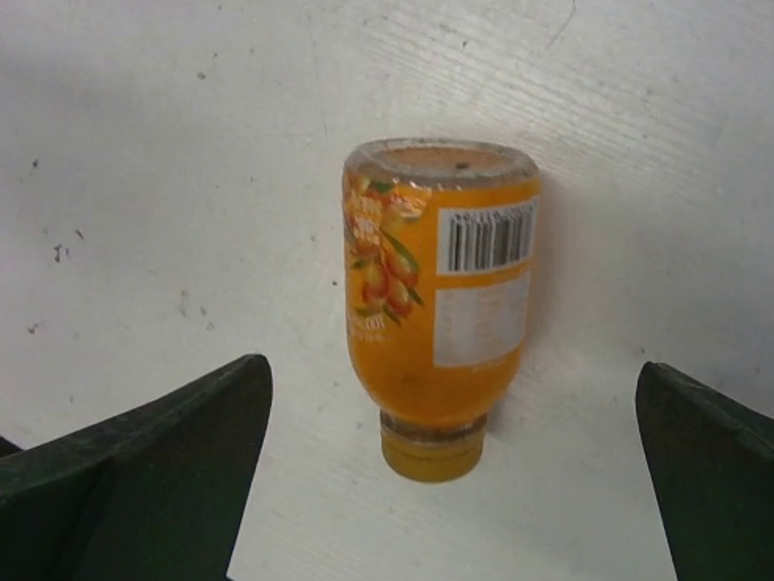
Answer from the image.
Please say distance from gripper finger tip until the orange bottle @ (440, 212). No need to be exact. Approx. 2 inches
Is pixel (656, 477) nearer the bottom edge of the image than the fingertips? Yes
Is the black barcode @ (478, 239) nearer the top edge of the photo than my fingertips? Yes
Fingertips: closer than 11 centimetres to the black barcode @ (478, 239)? Yes
